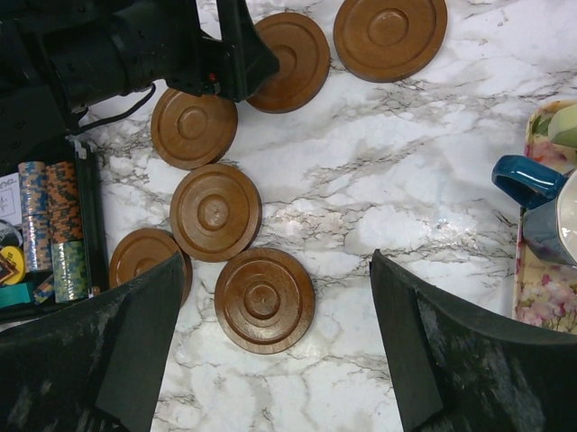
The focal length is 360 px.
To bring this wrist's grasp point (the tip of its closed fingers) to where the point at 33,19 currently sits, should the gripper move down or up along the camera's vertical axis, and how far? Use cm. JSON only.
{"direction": "up", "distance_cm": 13.3}

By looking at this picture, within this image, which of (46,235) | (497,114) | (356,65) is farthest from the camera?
(46,235)

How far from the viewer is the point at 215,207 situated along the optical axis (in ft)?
1.286

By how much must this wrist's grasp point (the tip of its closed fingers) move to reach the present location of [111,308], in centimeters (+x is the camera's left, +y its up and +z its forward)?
(4.1, -0.4, -5.7)

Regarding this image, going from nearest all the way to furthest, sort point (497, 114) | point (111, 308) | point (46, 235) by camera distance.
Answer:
point (111, 308), point (497, 114), point (46, 235)

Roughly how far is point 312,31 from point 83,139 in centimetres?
32.6

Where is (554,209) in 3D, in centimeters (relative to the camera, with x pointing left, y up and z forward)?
(-15.8, 0.5, 21.0)

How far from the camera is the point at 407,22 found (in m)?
0.349

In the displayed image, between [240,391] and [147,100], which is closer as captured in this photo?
[240,391]

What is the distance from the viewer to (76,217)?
415mm

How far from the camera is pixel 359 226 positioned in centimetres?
35.4

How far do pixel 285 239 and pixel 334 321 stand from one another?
0.319 ft

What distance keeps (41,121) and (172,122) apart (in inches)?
8.15

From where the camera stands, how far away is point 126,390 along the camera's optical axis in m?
0.099

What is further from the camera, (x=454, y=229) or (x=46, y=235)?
(x=46, y=235)

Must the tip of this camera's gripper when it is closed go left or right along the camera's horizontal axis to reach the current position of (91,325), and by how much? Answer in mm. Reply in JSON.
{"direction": "left", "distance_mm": 41}

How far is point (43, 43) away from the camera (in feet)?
0.690

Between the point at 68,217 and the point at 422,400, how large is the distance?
43.7 centimetres

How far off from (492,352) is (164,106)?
43.5 cm

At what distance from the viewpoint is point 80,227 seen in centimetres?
41.7

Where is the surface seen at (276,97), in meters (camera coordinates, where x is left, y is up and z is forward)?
(0.016, 0.129, 0.379)

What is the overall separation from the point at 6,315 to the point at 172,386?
24.1 cm

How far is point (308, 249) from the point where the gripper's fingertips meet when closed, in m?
0.219

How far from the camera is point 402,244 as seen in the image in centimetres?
34.0

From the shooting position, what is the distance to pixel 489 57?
0.330 m

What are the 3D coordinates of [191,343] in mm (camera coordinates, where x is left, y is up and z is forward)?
(112, -142, 398)
